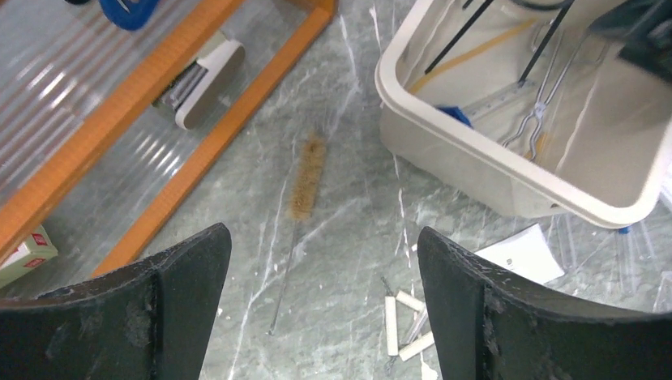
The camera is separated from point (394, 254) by 36 cm.
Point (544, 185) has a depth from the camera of 23 cm.
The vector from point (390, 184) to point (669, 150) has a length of 22 cm.
